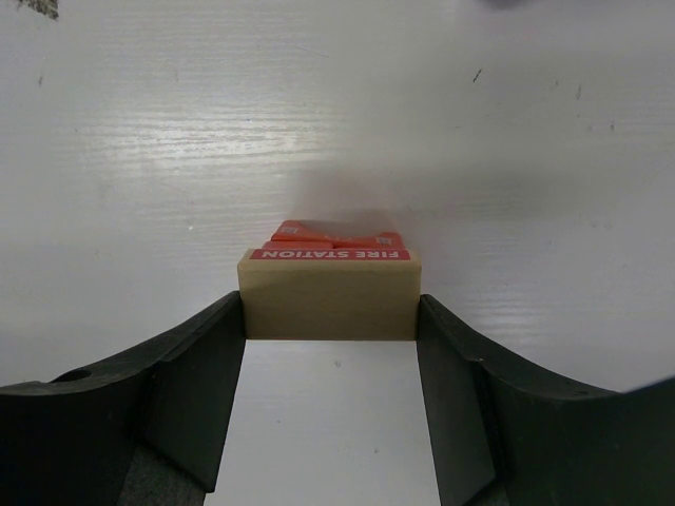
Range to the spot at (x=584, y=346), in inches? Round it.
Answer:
About 9 in.
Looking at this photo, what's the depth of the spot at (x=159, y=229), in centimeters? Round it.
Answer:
Its depth is about 21 cm.
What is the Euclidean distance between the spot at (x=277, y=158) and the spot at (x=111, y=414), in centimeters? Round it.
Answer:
It's about 15 cm.
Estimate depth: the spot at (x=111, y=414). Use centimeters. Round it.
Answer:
Its depth is about 6 cm.
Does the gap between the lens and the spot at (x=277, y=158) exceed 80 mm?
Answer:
yes
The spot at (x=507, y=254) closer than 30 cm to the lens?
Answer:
yes
